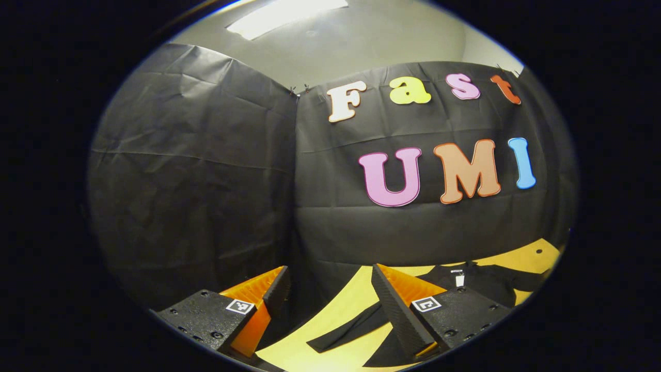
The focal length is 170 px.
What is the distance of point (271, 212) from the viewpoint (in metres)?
0.728

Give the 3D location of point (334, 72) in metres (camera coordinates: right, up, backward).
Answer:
(0.029, 1.015, -0.976)

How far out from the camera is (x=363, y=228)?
0.775 m

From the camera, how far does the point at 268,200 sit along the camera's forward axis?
2.378 ft

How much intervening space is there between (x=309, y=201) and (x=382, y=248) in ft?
1.659

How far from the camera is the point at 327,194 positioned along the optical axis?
0.898m

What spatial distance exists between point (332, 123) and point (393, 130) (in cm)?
38.6

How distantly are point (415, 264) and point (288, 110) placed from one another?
4.290 feet

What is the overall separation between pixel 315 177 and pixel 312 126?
402 mm

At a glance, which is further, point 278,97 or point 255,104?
point 278,97

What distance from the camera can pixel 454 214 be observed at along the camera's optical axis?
22.77 inches

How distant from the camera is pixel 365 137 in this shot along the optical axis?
2.674 ft

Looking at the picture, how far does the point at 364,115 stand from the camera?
0.825 metres

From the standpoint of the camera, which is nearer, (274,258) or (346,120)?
(274,258)

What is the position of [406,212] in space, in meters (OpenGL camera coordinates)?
(0.347, -0.130, -0.684)

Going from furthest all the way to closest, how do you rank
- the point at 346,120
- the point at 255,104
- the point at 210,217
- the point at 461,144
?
the point at 346,120 > the point at 255,104 > the point at 461,144 > the point at 210,217

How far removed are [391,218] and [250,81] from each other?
3.710ft

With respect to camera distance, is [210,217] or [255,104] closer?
[210,217]

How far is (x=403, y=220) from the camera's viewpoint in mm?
689

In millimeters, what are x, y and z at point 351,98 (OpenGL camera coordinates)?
(129, 624, -873)

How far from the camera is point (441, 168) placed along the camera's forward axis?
0.610 metres

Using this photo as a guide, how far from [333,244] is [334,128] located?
754 millimetres

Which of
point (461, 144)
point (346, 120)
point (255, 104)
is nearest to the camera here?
point (461, 144)
